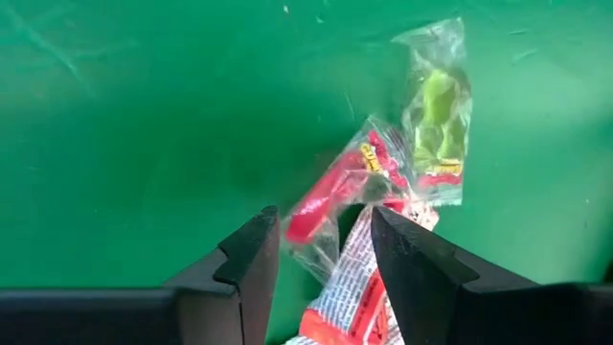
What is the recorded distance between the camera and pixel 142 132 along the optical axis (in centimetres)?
10.7

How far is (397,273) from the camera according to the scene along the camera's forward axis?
8.5cm

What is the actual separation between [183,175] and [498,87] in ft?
0.46

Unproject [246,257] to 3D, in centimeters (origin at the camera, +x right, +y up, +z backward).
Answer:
(-1.3, -1.9, -7.0)

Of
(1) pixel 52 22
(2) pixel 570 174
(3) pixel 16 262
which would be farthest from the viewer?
(2) pixel 570 174

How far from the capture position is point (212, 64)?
10.5cm

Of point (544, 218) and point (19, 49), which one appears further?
point (544, 218)

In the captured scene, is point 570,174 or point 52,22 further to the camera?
point 570,174

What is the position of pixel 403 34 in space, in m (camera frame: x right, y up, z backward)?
(0.038, 0.052, -0.118)

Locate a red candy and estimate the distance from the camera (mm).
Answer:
[330,202], 122 mm

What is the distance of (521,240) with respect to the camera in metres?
0.18

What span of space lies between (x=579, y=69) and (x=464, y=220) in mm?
89

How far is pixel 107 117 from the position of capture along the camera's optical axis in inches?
4.03

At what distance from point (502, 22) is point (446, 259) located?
0.370 feet

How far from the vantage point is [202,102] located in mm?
108

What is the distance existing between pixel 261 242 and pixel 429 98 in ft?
0.30

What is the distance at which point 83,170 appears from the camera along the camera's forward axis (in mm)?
106

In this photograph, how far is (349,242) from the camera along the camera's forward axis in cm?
13.2
